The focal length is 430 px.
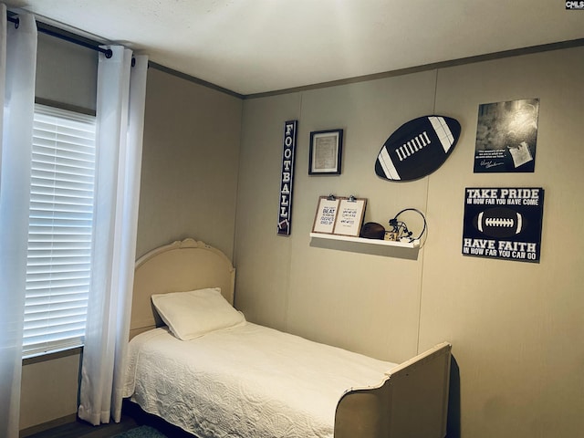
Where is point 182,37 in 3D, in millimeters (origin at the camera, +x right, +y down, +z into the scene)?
(-653, -1085, 2580)

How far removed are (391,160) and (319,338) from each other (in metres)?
1.42

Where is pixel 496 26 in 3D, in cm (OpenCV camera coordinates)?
(104, -98, 220)

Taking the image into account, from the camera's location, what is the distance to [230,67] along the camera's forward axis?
10.1ft

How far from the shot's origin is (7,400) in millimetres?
2312

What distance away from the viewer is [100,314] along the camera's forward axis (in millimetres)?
2707

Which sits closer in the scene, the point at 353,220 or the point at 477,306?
the point at 477,306

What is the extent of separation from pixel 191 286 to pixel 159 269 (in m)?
0.33

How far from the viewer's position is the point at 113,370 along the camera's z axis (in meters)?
2.79

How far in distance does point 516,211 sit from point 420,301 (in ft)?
2.64

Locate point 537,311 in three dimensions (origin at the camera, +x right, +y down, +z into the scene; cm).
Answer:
(135, 51, 238)

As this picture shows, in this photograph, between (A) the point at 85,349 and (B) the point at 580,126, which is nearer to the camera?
(B) the point at 580,126

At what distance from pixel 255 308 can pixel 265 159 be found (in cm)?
127

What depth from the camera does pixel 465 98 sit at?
2.65 m

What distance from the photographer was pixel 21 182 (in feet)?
7.67

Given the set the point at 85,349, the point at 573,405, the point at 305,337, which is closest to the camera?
the point at 573,405

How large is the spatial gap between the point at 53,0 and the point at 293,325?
2.61 m

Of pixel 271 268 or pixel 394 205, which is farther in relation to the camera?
pixel 271 268

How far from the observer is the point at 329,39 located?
2.50 m

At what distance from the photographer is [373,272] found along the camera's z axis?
299 cm

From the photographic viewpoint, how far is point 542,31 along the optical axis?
7.29ft

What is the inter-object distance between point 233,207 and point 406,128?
1656mm

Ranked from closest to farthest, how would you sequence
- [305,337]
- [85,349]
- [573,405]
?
[573,405] → [85,349] → [305,337]
